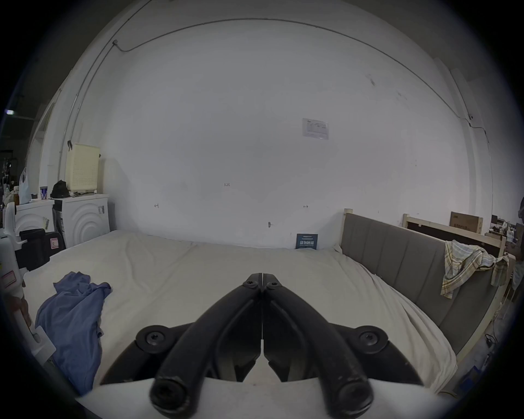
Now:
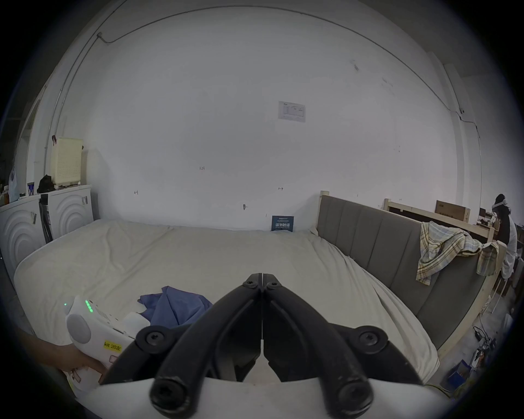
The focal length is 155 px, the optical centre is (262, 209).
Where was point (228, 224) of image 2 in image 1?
[252, 242]
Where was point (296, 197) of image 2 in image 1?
[320, 215]
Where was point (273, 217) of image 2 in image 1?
[298, 235]
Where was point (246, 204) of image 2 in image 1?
[271, 222]
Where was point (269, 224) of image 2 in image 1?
[294, 242]
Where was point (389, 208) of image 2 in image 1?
[407, 223]
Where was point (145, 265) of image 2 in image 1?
[172, 285]
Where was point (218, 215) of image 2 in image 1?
[242, 233]
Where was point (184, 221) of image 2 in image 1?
[207, 237]
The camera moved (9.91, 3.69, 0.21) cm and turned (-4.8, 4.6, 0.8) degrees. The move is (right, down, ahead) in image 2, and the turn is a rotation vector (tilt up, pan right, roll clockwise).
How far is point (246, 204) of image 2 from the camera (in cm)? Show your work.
Match in image 1: (271, 222)
Lens distortion: small
Without the rotation = (271, 222) rotated by (4.8, -4.6, -0.8) degrees = (259, 209)
Parallax in x = 259 − 246 = 13 px
Pixels from centre = 259 − 262 = -3 px
Depth = (focal length × move right − pixels from centre × move ahead) / parallax = (155 × 9.91 − (-3) × 0.21) / 13 = (1536.05 − (-0.63)) / 13 = 1536.68 / 13 = 118.2 cm
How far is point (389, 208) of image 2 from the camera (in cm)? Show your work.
Match in image 1: (407, 223)
Lens distortion: too large to triangulate
Depth ≈ 126.2 cm
